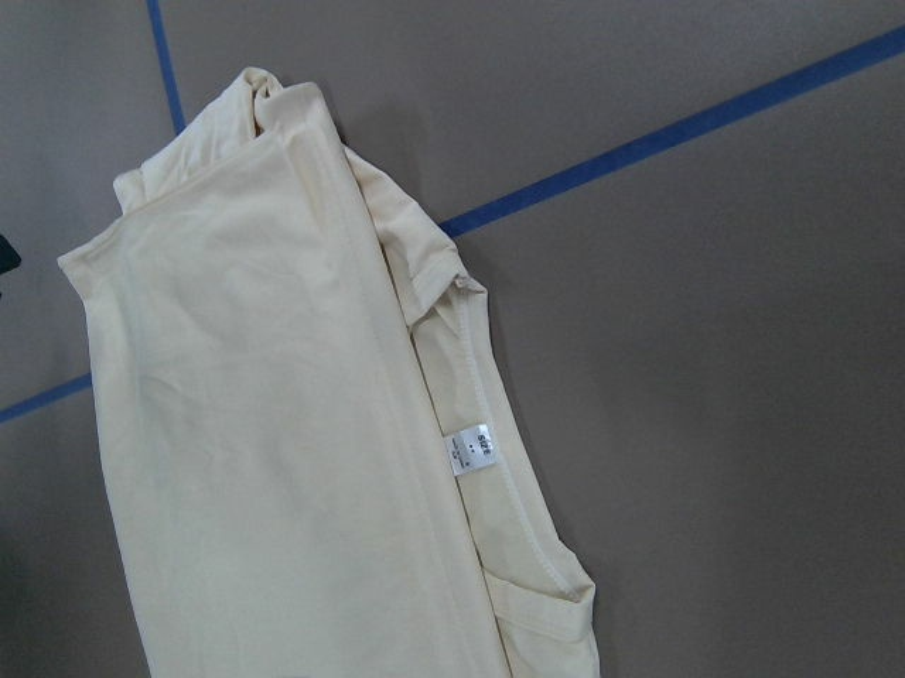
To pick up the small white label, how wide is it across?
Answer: 2 cm.
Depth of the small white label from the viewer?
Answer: 33 cm.
